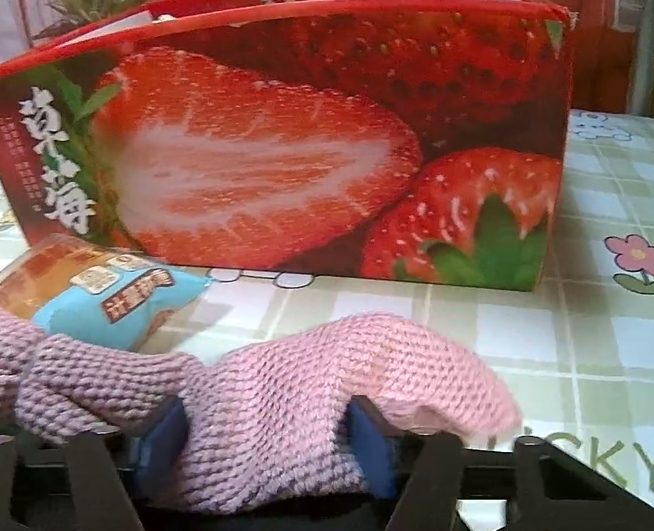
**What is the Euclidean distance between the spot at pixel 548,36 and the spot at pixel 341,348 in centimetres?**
13.1 cm

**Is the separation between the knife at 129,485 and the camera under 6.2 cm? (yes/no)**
not in frame

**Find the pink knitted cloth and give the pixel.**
289,388

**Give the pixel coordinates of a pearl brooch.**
no pearl brooch in view

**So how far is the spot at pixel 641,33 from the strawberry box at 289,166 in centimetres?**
47.9 cm

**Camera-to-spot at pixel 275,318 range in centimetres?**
22.2 cm

